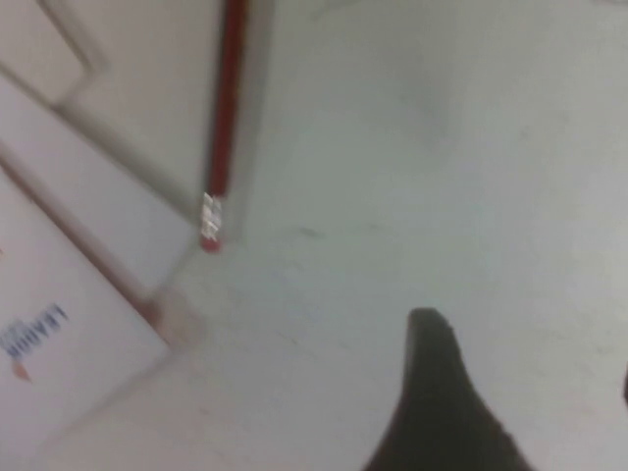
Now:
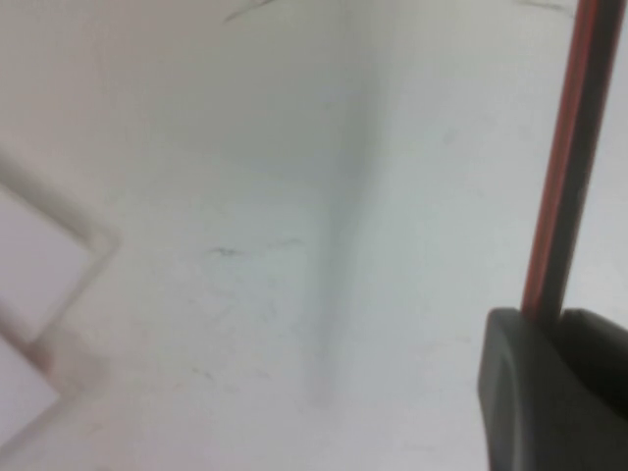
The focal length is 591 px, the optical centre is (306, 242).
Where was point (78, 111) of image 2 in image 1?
[182, 103]
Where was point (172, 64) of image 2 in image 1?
[265, 59]
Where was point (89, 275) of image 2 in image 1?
[192, 248]
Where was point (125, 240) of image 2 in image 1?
[222, 219]
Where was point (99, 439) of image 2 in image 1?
[201, 386]
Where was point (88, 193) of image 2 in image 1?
[191, 177]
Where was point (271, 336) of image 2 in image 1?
[352, 310]
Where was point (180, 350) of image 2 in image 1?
[269, 317]
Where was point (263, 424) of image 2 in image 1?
[343, 387]
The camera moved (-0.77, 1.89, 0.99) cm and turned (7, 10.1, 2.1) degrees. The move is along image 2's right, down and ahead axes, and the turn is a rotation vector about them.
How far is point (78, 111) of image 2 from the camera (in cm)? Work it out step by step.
Match in image 1: (182, 103)
Lens distortion: small
Corrected for the turn = (182, 103) rotated by (-7, -10.1, -2.1) degrees = (68, 179)
Disparity in y = 179 − 111 = 68 px
Pixels from centre = 179 − 242 = -63 px
Depth = (focal length × move down − pixels from centre × move ahead) ÷ disparity = (591 × 1.89 − (-63) × 0.99) ÷ 68 = (1116.99 − (-62.37)) ÷ 68 = 1179.36 ÷ 68 = 17.3 cm
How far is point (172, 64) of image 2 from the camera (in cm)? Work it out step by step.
Match in image 1: (265, 59)
Lens distortion: small
Corrected for the turn = (265, 59) rotated by (-7, -10.1, -2.1) degrees = (155, 135)
Disparity in y = 135 − 64 = 71 px
Pixels from centre = 135 − 242 = -107 px
Depth = (focal length × move down − pixels from centre × move ahead) ÷ disparity = (591 × 1.89 − (-107) × 0.99) ÷ 71 = (1116.99 − (-105.93)) ÷ 71 = 1222.92 ÷ 71 = 17.2 cm
